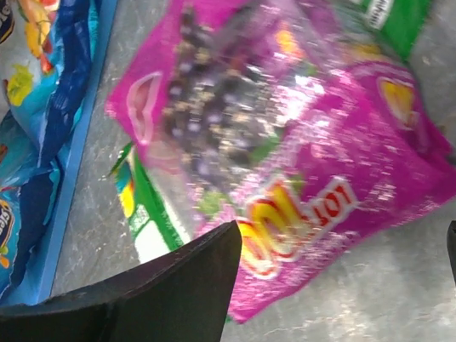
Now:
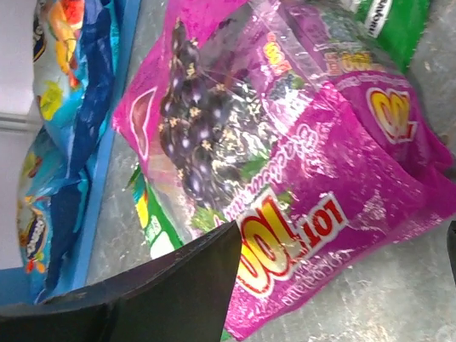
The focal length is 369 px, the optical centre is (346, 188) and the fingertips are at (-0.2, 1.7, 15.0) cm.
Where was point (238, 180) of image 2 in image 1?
[247, 164]
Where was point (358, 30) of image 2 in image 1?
[365, 23]
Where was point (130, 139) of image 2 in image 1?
[126, 124]
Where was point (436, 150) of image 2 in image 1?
[434, 139]
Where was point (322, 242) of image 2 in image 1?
[330, 223]
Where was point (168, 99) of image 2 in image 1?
[175, 83]
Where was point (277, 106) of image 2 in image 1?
[290, 92]
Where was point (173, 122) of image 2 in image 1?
[180, 106]
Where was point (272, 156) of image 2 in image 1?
[282, 140]
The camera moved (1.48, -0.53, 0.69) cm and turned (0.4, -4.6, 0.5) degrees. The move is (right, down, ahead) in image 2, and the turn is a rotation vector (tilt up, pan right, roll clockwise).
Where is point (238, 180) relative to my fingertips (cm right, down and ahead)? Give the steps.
Same point in image 1: (247, 164)
Lens distortion: small
With the camera's turn undone = (247, 164) rotated by (-0.4, 4.6, -0.5) degrees = (278, 168)
Parallax in x = 278 - 238 = 40 px
Pixels from centre = 278 - 346 = -68 px
Depth = (focal length * move right - pixels from centre * move ahead) / parallax = (369 * 1.48 - (-68) * 0.69) / 40 = (546.12 - (-46.92)) / 40 = 593.04 / 40 = 14.8 cm
Right of the camera = (x - centre x) * depth / focal length = (238 - 346) * 14.8 / 369 = -4.3 cm
Down from the camera = (y - centre y) * depth / focal length = (180 - 188) * 14.8 / 369 = -0.3 cm
From the fingertips = (right, down, depth) - fingertips = (-4.3, -0.3, 14.8) - (-0.2, 1.7, 15.0) = (-4.1, -2.0, -0.2) cm
Between the fingers? maybe
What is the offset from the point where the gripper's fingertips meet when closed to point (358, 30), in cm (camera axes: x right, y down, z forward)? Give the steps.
Same point in image 1: (365, 23)
Lens distortion: small
With the camera's turn undone = (365, 23) rotated by (-0.4, 4.6, -0.5) degrees = (393, 25)
Parallax in x = 393 - 358 = 35 px
Pixels from centre = 393 - 346 = 47 px
Depth = (focal length * move right - pixels from centre * move ahead) / parallax = (369 * 1.48 - 47 * 0.69) / 35 = (546.12 - 32.43) / 35 = 513.69 / 35 = 14.7 cm
Right of the camera = (x - centre x) * depth / focal length = (358 - 346) * 14.7 / 369 = 0.5 cm
Down from the camera = (y - centre y) * depth / focal length = (30 - 188) * 14.7 / 369 = -6.3 cm
From the fingertips = (right, down, depth) - fingertips = (0.5, -6.3, 14.7) - (-0.2, 1.7, 15.0) = (0.7, -8.0, -0.3) cm
Between the fingers? no
